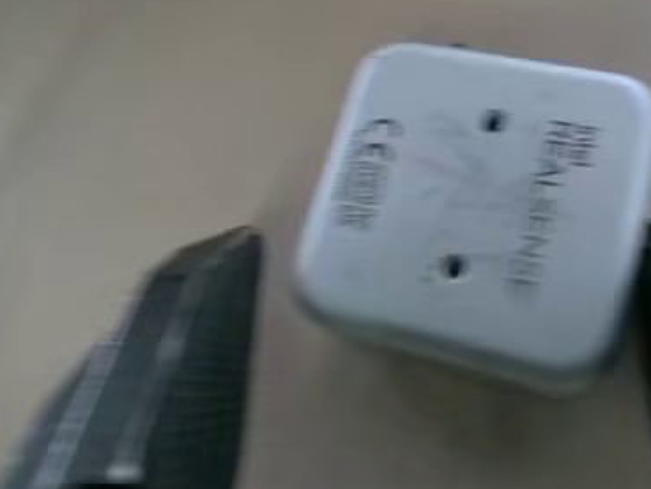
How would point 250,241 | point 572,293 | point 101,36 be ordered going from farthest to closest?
point 101,36
point 250,241
point 572,293

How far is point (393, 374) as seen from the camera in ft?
0.343

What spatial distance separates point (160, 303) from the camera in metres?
0.082

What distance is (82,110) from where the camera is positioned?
13.4cm

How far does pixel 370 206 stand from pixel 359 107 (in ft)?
0.049

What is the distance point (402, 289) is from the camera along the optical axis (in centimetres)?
8.8

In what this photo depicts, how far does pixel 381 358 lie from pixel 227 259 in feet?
0.090

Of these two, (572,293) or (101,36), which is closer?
(572,293)

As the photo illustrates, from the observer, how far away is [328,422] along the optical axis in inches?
4.05

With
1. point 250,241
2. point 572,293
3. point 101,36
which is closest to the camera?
point 572,293

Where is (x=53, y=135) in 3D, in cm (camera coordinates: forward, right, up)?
(13.4, -5.1, 2.1)

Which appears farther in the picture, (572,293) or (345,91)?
(345,91)

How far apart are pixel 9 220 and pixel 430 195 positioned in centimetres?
8.2

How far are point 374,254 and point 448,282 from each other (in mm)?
10

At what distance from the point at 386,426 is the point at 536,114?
1.91 inches

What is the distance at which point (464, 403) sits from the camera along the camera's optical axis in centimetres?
10.1

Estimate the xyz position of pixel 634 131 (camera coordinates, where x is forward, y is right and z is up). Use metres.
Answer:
(0.086, 0.040, 0.014)

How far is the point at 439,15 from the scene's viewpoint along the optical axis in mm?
120

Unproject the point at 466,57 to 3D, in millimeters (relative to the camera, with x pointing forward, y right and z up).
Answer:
(95, 20, 26)

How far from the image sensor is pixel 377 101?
0.097 metres

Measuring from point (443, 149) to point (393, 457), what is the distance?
0.143ft

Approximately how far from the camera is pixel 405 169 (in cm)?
9.3

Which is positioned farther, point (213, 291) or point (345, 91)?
point (345, 91)
